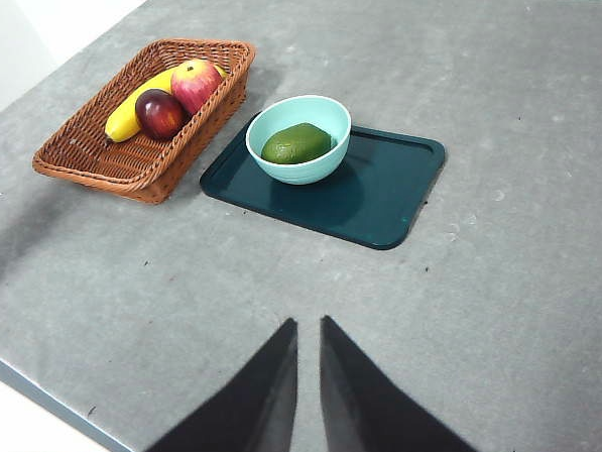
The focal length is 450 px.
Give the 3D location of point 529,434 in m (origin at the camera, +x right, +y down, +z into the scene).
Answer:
(0.166, 0.151, 0.329)

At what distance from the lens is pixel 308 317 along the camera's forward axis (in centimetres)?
42.5

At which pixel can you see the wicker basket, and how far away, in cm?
[88, 154], 61.9 cm

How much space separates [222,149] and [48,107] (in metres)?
0.370

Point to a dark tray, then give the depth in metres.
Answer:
(379, 190), 0.502 metres

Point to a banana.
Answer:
(128, 115)

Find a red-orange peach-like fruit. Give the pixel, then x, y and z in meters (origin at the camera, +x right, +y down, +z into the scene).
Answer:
[195, 82], at (-0.133, -0.180, 0.572)

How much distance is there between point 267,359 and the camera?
9.7 cm

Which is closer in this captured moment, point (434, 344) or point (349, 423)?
point (349, 423)

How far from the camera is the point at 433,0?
0.739 m

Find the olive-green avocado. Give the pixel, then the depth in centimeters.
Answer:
(296,143), 50.4 centimeters

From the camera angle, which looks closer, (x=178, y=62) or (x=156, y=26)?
(x=178, y=62)

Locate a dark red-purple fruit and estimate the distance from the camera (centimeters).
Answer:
(159, 113), 56.9 centimeters

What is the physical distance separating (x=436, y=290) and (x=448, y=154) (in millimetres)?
179

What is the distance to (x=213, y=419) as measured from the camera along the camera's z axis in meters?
0.076

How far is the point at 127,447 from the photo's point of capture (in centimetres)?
38.6

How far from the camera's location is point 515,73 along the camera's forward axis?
0.584 metres

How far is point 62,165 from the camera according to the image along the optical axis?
23.23 inches

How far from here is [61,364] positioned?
448 millimetres

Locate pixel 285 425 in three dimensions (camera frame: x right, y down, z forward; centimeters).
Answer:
(-0.3, 4.3, 9.9)

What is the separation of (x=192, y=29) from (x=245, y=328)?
64.1cm

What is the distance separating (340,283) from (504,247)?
6.24 inches

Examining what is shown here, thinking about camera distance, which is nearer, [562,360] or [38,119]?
[562,360]
